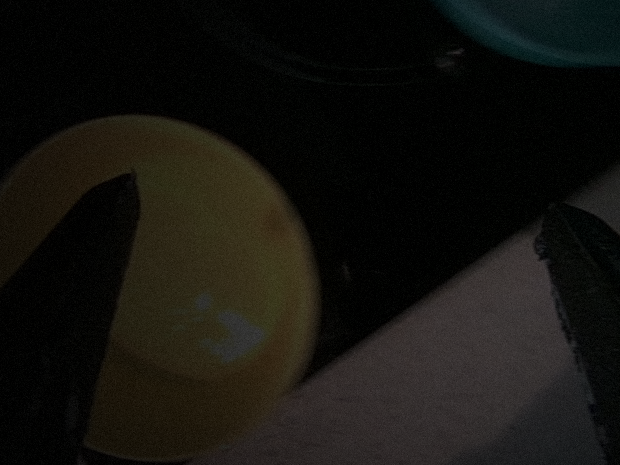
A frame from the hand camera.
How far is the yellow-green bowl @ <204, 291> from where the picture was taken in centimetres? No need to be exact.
27cm
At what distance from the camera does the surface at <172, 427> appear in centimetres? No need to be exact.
25cm
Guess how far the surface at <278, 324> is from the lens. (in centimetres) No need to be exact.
27cm
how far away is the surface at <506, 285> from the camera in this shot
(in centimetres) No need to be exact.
26cm
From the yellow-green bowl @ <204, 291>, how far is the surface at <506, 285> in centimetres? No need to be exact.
13cm
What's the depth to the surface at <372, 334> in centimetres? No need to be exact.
27cm
